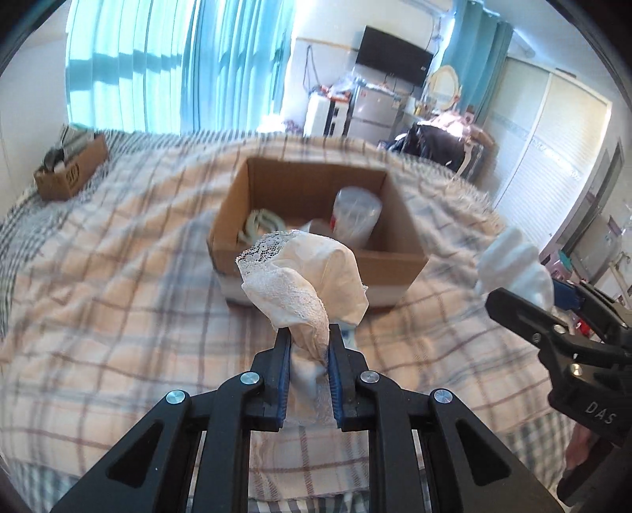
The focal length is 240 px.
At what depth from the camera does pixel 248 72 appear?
1.607 metres

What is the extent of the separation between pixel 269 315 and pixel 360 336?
0.668ft

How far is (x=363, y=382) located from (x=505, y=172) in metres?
2.883

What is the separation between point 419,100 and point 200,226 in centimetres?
243.1

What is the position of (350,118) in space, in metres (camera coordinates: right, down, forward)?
(0.348, -1.248, 1.689)

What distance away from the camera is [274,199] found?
0.369 meters

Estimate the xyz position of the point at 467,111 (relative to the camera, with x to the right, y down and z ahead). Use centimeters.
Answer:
(173.9, -174.0, 178.7)

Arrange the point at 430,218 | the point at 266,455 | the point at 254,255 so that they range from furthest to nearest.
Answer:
the point at 430,218 → the point at 266,455 → the point at 254,255

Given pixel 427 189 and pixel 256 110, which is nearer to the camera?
pixel 427 189

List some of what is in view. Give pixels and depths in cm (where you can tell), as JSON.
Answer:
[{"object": "clear plastic jar", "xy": [355, 217]}, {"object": "toy", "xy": [513, 264], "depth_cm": 10.7}, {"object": "cream lace-trimmed cloth", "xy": [304, 276]}, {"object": "open cardboard box", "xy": [394, 265], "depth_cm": 22.6}]

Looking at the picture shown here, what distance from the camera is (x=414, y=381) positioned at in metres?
0.228

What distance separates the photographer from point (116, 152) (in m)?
0.471

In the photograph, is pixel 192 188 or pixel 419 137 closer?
pixel 192 188

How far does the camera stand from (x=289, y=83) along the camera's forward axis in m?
1.711

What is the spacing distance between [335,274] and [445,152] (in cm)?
150.1

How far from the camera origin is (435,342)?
10.47 inches

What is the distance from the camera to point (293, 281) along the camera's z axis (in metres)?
0.104

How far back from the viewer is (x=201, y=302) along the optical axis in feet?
0.916
